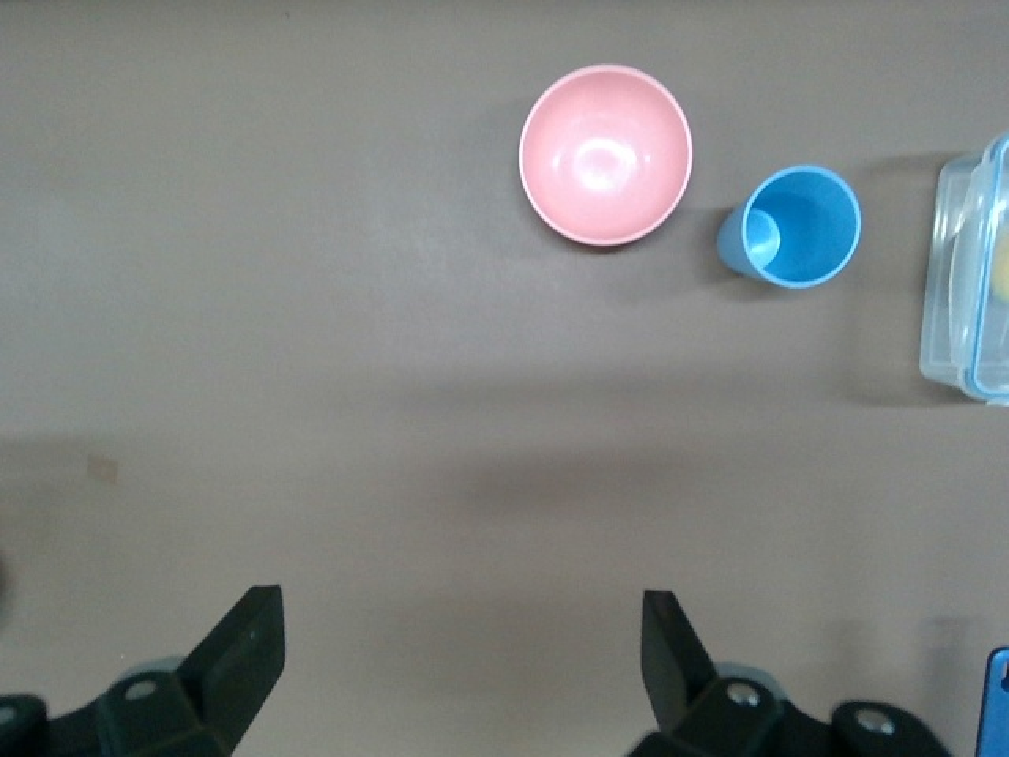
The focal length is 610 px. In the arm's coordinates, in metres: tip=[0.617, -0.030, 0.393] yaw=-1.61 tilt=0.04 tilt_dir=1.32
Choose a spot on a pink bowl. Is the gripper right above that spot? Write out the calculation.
Pink bowl: pixel (604, 149)
Where the gripper would land: (510, 400)
Gap right in the image: about 0.082 m
Gap up in the image: about 0.214 m
Image right, in the arm's axes = (cos(yaw), sin(yaw)) = (cos(-1.61), sin(-1.61)) = (-0.039, -0.999)
Image up, in the arm's axes = (-sin(yaw), cos(yaw)) = (0.999, -0.039)
Move = gap right * image right + gap up * image up = 0.082 * (-0.039, -0.999) + 0.214 * (0.999, -0.039) = (0.211, -0.090) m
Target = tip + move = (0.617, -0.030) + (0.211, -0.090) = (0.828, -0.120) m
Distance to move = sqrt(0.211^2 + (-0.090)^2) = 0.229 m
Lined up (within 0.02 m)? 0.229 >= 0.02, so no
